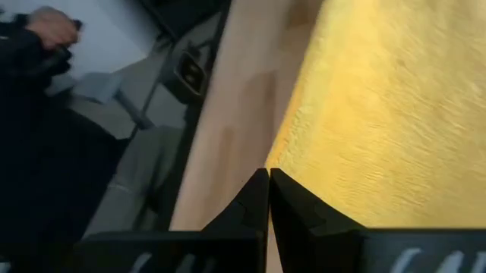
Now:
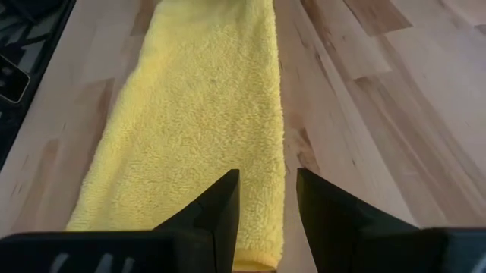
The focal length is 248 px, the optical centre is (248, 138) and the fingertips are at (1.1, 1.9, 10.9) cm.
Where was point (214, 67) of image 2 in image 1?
[400, 47]
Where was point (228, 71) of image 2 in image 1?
[420, 49]
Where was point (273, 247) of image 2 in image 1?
out of view
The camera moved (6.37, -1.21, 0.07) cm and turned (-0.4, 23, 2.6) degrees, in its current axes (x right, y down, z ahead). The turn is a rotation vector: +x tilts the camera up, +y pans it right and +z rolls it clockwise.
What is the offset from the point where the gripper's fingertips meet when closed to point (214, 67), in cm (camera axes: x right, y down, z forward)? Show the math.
In image 1: (400, 47)
Lens distortion: small
With the camera's turn undone = (400, 47) rotated by (0.4, -23, -2.6) degrees = (282, 54)
Disparity in x = 282 − 214 = 68 px
Pixels from centre = 282 − 248 = 34 px
Depth = (focal length × move right − pixels from centre × move ahead) ÷ disparity = (248 × 6.37 − 34 × 0.07) ÷ 68 = (1579.76 − 2.38) ÷ 68 = 1577.38 ÷ 68 = 23.2 cm
Right of the camera = (x − centre x) × depth ÷ focal length = (214 − 248) × 23.2 ÷ 248 = -3.2 cm
Down from the camera = (y − centre y) × depth ÷ focal length = (67 − 138) × 23.2 ÷ 248 = -6.6 cm
From the fingertips = (right, down, depth) − fingertips = (-3.2, -6.6, 23.2) − (1.1, 1.9, 10.9) = (-4.3, -8.5, 12.3) cm
Between the fingers? no
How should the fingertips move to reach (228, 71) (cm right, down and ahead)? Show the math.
In image 1: (420, 49)
Lens distortion: small
With the camera's turn undone = (420, 49) rotated by (0.4, -23, -2.6) degrees = (296, 57)
Disparity in x = 296 − 228 = 68 px
Pixels from centre = 296 − 248 = 48 px
Depth = (focal length × move right − pixels from centre × move ahead) ÷ disparity = (248 × 6.37 − 48 × 0.07) ÷ 68 = (1579.76 − 3.36) ÷ 68 = 1576.4 ÷ 68 = 23.2 cm
Right of the camera = (x − centre x) × depth ÷ focal length = (228 − 248) × 23.2 ÷ 248 = -1.9 cm
Down from the camera = (y − centre y) × depth ÷ focal length = (71 − 138) × 23.2 ÷ 248 = -6.3 cm
From the fingertips = (right, down, depth) − fingertips = (-1.9, -6.3, 23.2) − (1.1, 1.9, 10.9) = (-3.0, -8.2, 12.3) cm
Between the fingers? no
